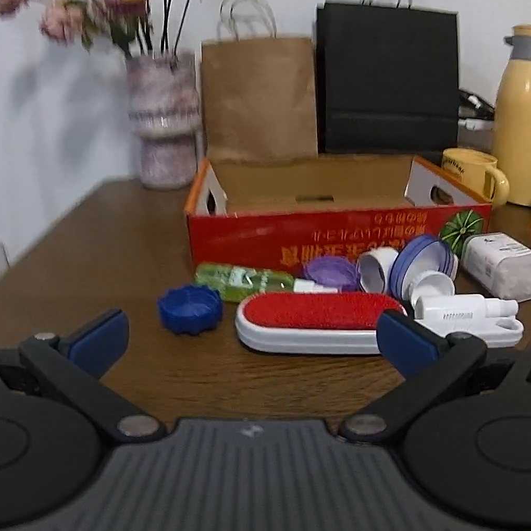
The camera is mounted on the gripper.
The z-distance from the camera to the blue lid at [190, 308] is 31.2 centimeters.
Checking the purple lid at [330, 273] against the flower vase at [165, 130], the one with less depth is the purple lid.
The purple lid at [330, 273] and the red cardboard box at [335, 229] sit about 4.9 centimeters from each other.
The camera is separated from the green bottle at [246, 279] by 34.0 centimeters.
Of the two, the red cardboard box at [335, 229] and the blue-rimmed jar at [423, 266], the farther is the red cardboard box.
